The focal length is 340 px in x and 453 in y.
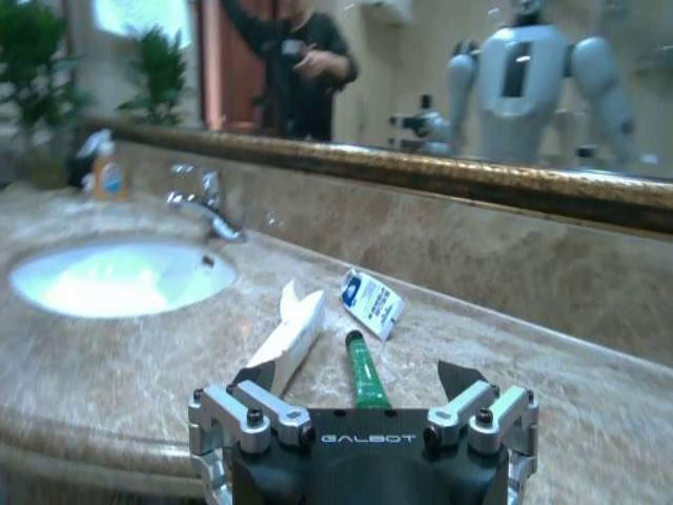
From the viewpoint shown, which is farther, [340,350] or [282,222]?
[282,222]

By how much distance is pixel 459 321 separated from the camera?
0.52 meters

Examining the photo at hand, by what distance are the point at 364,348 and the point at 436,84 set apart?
103.51 inches

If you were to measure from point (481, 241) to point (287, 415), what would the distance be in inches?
19.47

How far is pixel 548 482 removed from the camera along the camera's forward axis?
0.28 meters

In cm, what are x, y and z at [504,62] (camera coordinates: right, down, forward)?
(58.1, -52.2, 120.5)

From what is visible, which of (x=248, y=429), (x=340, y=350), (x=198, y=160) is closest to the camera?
(x=248, y=429)

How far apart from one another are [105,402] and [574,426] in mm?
455

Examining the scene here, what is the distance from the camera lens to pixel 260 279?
1.996 ft

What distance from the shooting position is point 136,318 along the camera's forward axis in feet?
1.51

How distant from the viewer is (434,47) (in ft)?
9.03

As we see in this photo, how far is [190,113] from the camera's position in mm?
1776

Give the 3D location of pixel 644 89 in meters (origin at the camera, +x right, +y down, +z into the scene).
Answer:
(2.088, -0.873, 2.344)

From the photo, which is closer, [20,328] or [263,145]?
[20,328]

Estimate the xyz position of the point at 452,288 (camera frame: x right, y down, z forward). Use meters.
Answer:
(0.193, 0.037, 0.587)

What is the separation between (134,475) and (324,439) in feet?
0.85

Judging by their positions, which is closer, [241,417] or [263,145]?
[241,417]

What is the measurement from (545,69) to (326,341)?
3.774ft

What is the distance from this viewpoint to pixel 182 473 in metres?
0.29

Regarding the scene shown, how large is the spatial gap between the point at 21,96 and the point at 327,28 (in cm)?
133.4

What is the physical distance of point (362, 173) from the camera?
66.2 centimetres

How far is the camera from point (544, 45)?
1152 millimetres

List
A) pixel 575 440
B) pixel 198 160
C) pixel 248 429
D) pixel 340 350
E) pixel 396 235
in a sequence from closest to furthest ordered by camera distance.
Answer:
pixel 248 429 < pixel 575 440 < pixel 340 350 < pixel 396 235 < pixel 198 160
